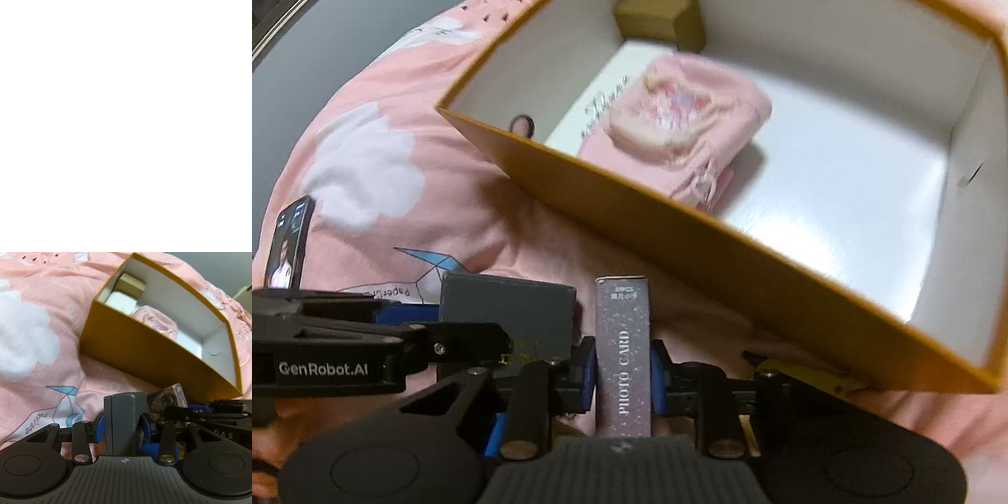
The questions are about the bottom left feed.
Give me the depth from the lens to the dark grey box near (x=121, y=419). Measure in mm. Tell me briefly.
132 millimeters, roughly.
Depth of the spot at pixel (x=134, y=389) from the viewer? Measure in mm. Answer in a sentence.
It's roughly 241 millimeters from the lens.
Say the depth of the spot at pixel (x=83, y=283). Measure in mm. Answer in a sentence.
I'd estimate 212 millimeters.
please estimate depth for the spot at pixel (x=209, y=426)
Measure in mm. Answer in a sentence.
Its depth is about 122 millimeters.
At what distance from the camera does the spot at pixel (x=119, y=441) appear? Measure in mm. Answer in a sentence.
The depth is 130 millimeters.
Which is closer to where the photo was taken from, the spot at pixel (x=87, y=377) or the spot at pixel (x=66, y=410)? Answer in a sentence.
The spot at pixel (x=66, y=410) is closer to the camera.
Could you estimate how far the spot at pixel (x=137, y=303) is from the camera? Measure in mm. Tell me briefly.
Maybe 327 millimeters.
